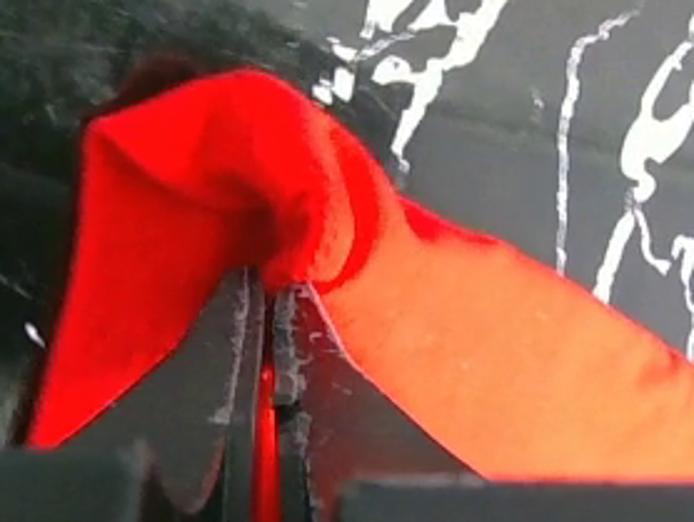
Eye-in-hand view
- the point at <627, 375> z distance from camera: 9 inches
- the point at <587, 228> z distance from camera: 9 inches
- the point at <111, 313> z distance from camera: 6 inches
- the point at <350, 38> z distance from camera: 6 inches
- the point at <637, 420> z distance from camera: 9 inches
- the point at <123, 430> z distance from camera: 3 inches
